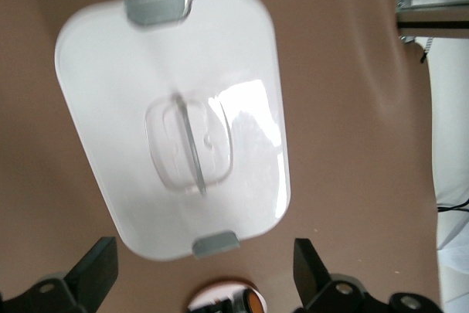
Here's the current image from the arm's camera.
fingertip-to-switch near x=251, y=308 lateral offset:
Right: 3.8 centimeters.
Vertical gripper aim correction toward the switch near x=251, y=308 (wrist cam):
Down.
the switch near x=251, y=308 range from camera:
30.2 centimeters.
